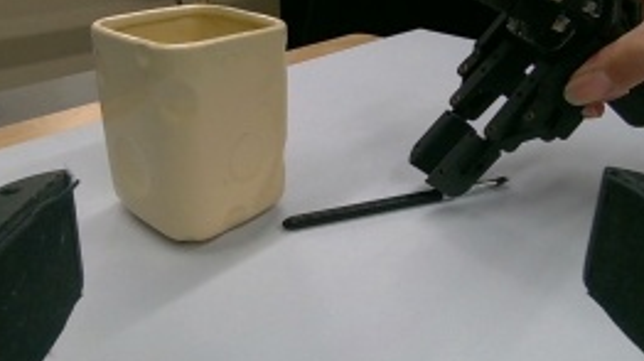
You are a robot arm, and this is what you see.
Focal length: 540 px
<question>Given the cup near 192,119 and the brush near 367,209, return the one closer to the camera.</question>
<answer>The nearer one is the cup.</answer>
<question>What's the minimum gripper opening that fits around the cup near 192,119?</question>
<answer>Maybe 9.6 cm.</answer>
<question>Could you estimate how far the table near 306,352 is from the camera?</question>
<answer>About 22.0 cm.</answer>
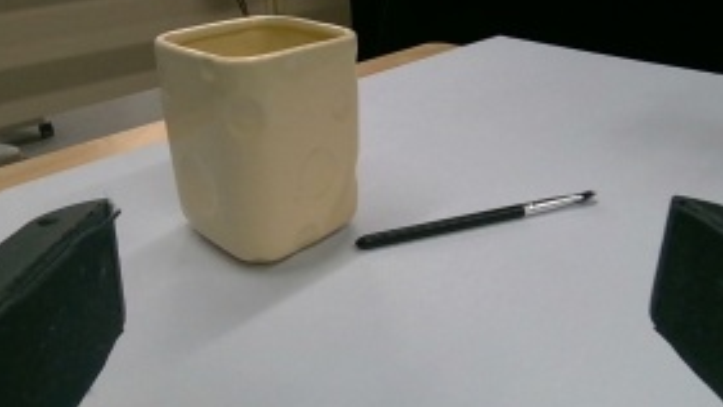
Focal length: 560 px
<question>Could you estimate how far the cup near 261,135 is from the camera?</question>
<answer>About 24.9 cm.</answer>
